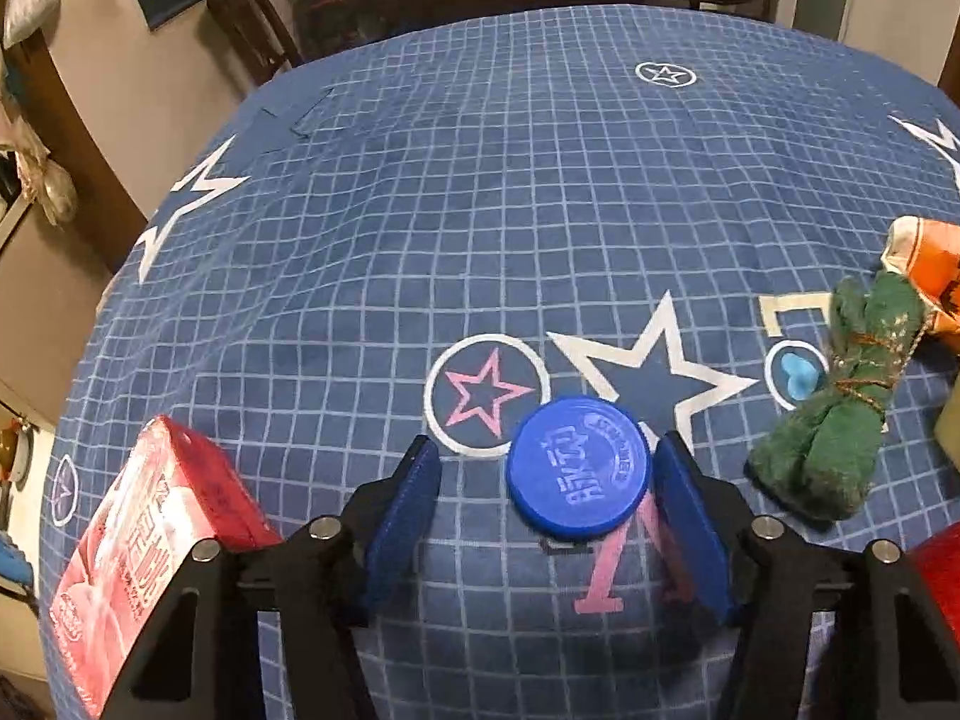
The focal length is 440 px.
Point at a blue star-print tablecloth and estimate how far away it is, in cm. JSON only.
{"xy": [475, 187], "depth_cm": 20.0}
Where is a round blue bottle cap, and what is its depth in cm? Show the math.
Location: (579, 468)
Edges: (515, 432), (637, 505)
Span in pixels = √((637 - 515)² + (505 - 432)²) = 142 px
Physical span ≈ 4.0 cm
Distance from the camera = focal length × physical span / span in pixels = 440 × 4.0 / 142 = 12.4 cm
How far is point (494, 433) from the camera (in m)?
0.135
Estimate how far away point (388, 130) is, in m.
0.240
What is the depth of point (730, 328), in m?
0.149
